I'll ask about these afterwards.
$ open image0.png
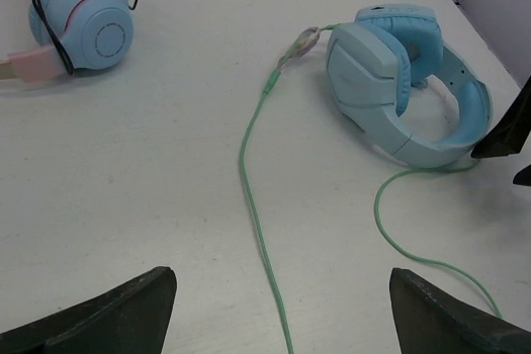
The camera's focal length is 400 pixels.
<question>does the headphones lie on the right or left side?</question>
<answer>right</answer>
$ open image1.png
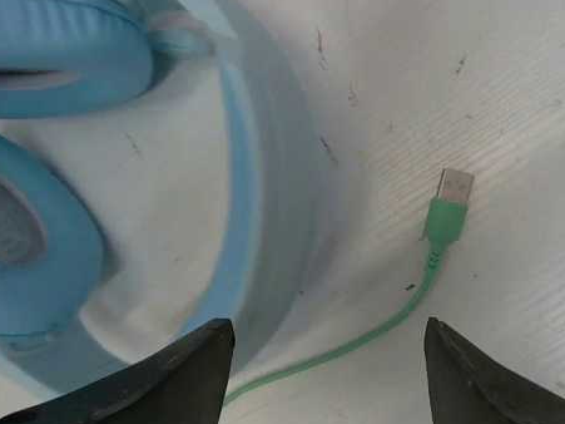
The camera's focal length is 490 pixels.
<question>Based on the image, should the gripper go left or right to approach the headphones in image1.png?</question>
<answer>left</answer>
